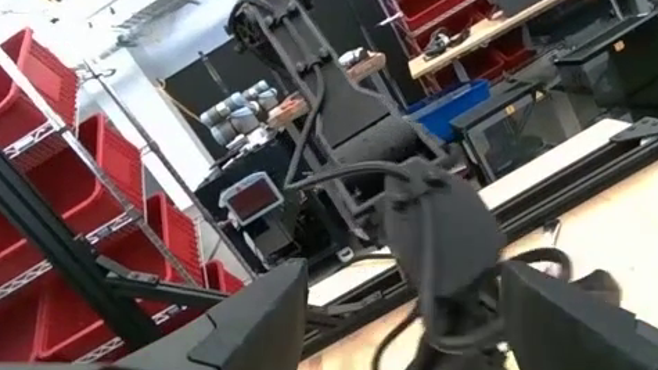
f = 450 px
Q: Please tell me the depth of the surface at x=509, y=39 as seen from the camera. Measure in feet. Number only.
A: 10.7
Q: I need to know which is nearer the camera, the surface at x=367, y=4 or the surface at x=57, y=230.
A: surface at x=57, y=230
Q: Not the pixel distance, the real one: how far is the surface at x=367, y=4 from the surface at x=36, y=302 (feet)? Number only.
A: 10.3
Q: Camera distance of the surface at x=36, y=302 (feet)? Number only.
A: 5.5
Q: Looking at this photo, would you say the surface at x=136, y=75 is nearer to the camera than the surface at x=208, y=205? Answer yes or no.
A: No
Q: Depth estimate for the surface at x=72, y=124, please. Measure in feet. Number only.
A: 4.9
